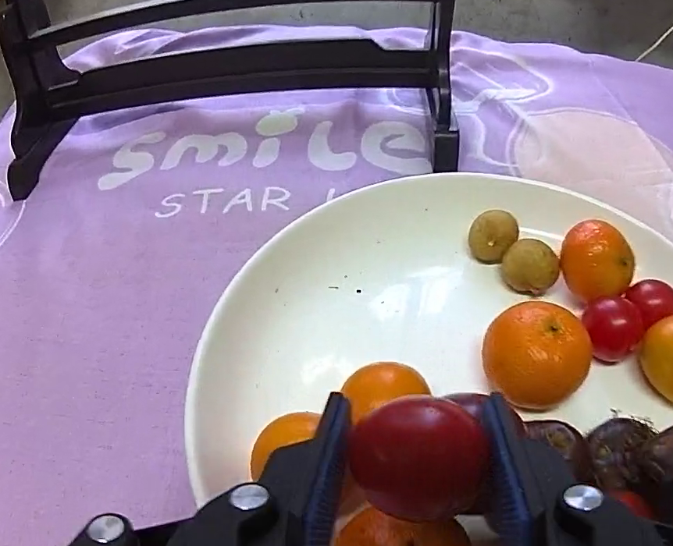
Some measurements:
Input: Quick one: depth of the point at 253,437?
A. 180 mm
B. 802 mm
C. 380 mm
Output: A
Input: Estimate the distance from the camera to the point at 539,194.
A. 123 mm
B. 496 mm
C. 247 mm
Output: C
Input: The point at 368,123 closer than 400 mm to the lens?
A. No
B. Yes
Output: B
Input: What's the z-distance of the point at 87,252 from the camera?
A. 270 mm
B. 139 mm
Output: A
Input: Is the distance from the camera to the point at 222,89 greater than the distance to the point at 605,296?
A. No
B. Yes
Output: B
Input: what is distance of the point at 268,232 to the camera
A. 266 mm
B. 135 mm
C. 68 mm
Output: A
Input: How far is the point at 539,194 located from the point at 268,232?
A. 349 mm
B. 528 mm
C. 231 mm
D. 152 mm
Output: D
